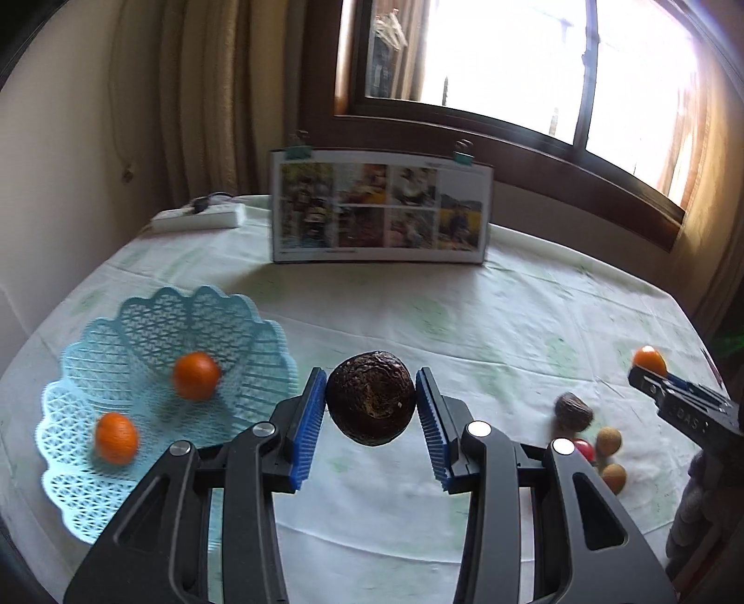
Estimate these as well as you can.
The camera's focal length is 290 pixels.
Does a 80 millimeters opening suffice to grasp the dark wrinkled fruit across its width? -> yes
What's the distance to the light blue lattice basket from the camera position (mm)? -> 192
The white power strip is how far from the camera (mm)? -> 406
Which is closest to the camera between the photo board and the dark wrinkled fruit? -> dark wrinkled fruit
Tell me how far it is between the dark wrinkled fruit seen at (x=370, y=398) and the photo board seen at (x=381, y=213). (in mm) -> 283
